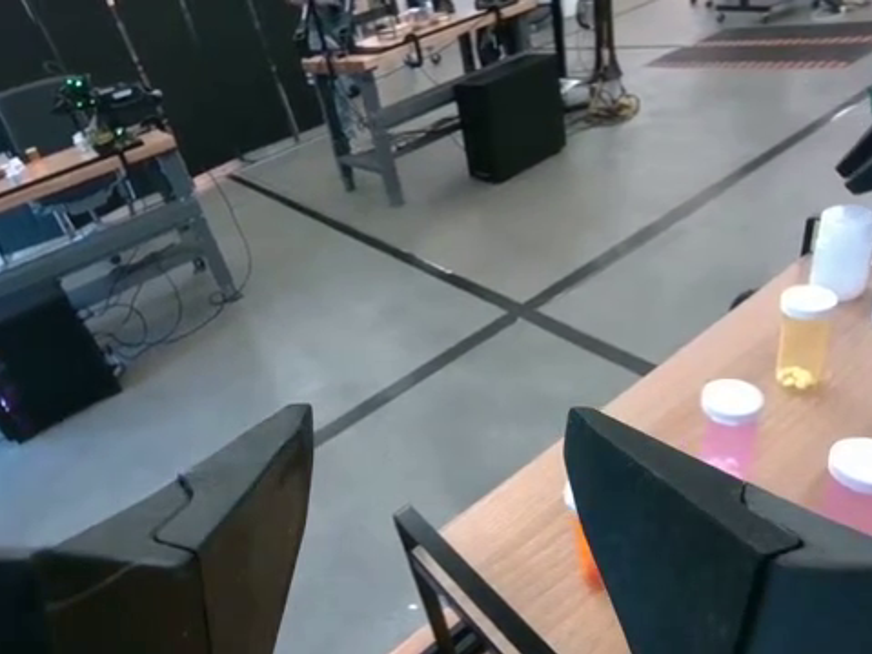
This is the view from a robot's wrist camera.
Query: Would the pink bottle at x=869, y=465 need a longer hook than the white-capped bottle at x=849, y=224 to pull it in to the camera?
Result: No.
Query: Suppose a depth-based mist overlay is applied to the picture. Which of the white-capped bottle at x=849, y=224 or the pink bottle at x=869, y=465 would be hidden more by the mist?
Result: The white-capped bottle.
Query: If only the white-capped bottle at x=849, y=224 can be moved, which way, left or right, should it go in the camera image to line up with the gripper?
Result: Left.
